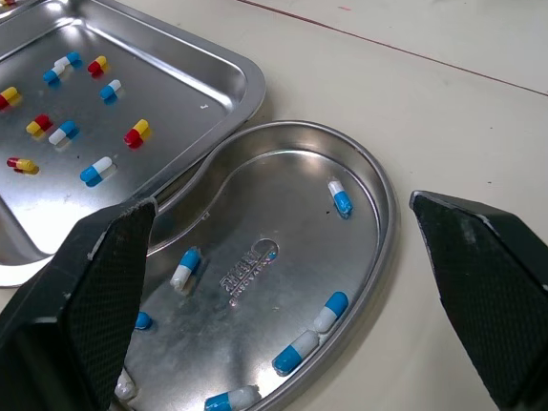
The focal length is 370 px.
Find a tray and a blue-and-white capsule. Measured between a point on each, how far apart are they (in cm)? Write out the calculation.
Tray: at (256, 198), depth ~ 21.0 cm
Blue-and-white capsule: at (337, 303), depth ~ 16.3 cm
Gap in the image plane ~ 5.7 cm
Depth gap = 21.0 - 16.3 = 4.7 cm
Straight-line distance = sqrt(gap in the image plane**2 + depth gap**2) = sqrt(5.7**2 + 4.7**2) = 7.4 cm
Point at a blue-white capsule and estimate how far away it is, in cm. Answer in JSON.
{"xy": [343, 205], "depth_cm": 19.3}
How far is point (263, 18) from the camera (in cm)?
32.9
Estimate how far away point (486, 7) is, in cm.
28.8
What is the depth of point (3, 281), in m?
0.18
